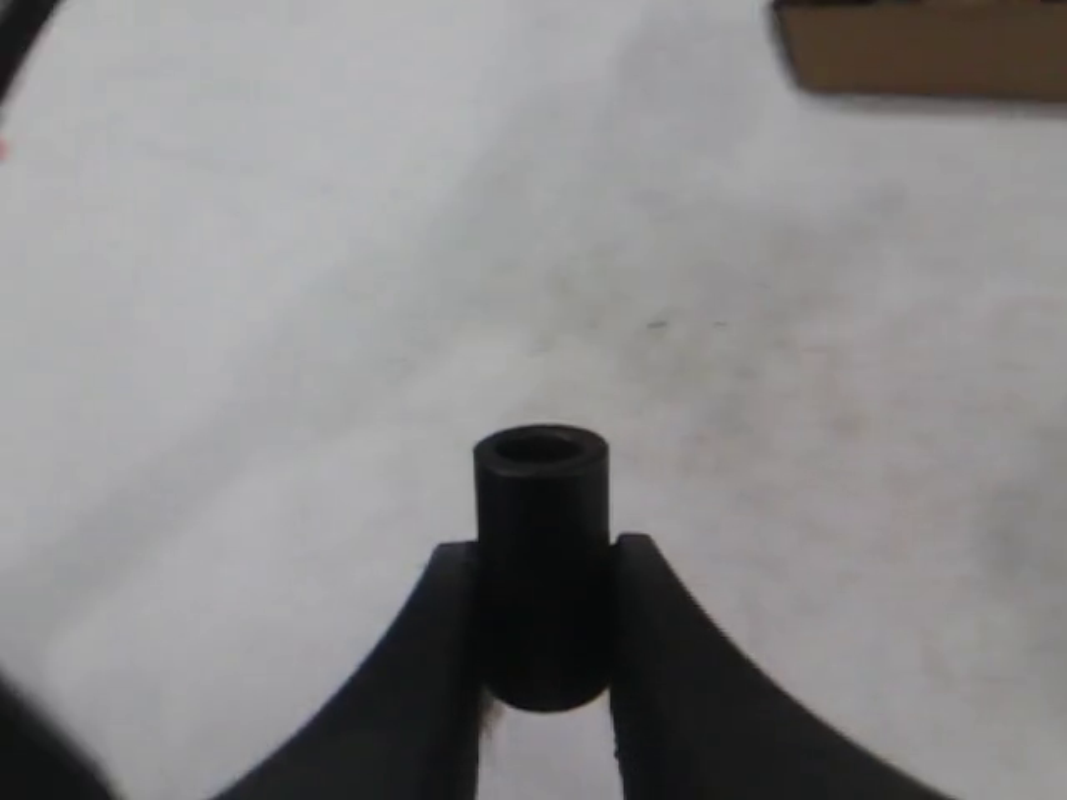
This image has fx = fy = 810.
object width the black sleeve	1.8 cm.
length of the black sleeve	3.9 cm.
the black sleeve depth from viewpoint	10.3 cm.
